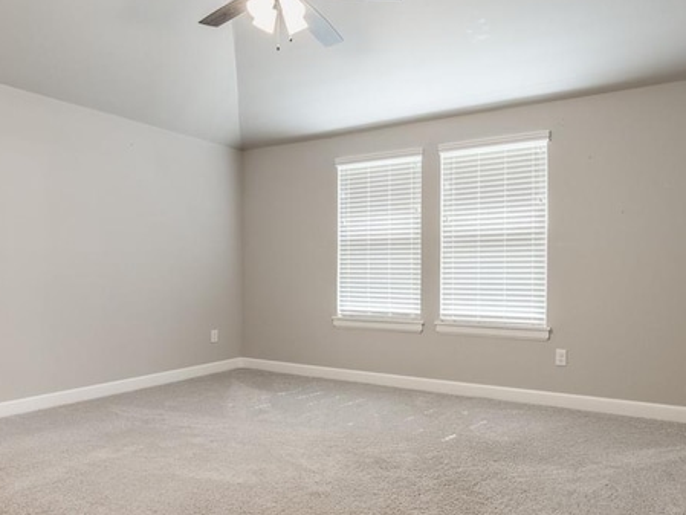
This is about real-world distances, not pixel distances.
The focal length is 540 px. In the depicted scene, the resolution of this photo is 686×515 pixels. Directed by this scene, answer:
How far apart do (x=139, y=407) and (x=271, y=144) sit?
289cm

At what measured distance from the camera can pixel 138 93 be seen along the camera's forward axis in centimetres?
458

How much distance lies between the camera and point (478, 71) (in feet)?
12.8

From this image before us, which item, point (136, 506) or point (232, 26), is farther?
point (232, 26)

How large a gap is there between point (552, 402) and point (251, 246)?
3432 mm

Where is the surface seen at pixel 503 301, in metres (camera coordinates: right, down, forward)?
(1.33, 0.37, 4.34)

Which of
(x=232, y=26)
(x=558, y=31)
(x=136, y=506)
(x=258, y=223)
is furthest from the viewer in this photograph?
(x=258, y=223)

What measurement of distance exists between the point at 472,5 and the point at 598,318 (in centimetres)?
240

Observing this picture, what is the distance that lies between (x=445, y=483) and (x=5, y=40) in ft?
12.8

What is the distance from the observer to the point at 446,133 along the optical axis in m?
4.64

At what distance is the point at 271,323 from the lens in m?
5.74

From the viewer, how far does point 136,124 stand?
495 cm

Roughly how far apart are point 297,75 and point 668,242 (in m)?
3.11

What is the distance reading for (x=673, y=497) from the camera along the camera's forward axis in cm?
237

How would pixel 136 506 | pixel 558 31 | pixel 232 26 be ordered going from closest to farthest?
pixel 136 506, pixel 558 31, pixel 232 26

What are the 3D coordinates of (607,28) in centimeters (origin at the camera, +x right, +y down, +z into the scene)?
(166, -144, 327)

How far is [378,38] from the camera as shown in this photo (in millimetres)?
3810

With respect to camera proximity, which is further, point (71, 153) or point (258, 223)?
point (258, 223)

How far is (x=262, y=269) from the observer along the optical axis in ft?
19.1

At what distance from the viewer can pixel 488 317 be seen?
4411mm

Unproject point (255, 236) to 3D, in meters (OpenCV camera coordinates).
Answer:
(-0.93, -0.23, 5.87)

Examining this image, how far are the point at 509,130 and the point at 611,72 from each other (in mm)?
887

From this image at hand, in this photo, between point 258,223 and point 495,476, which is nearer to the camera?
point 495,476
